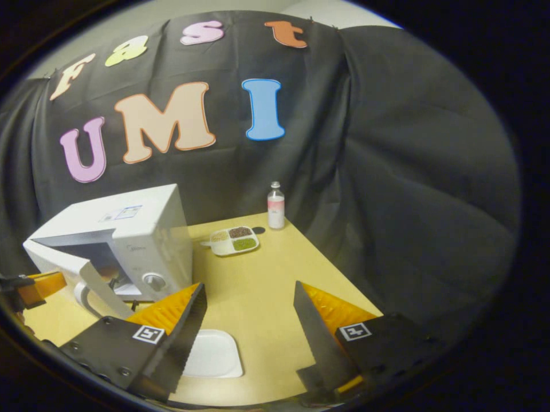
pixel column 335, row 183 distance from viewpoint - 88.4 cm
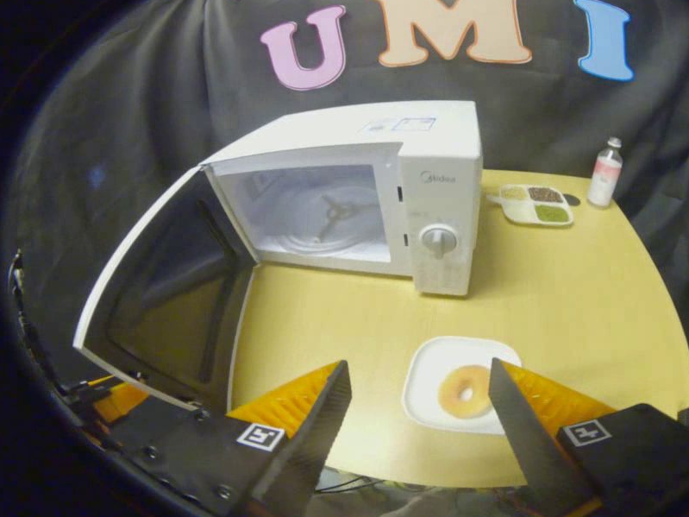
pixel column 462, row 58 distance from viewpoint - 42.0 cm
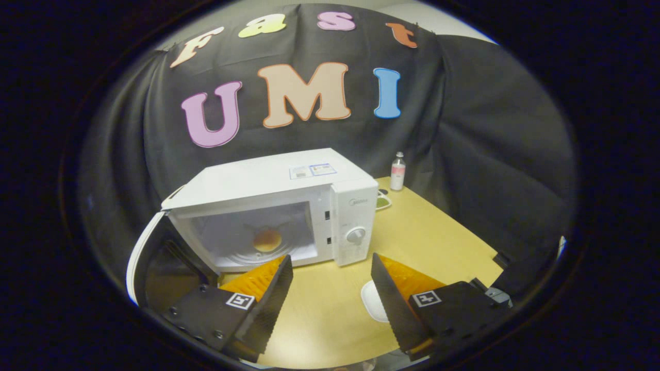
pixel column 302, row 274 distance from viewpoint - 35.4 cm
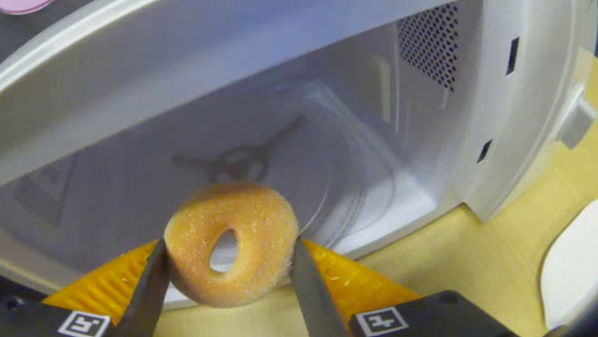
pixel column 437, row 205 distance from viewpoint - 21.8 cm
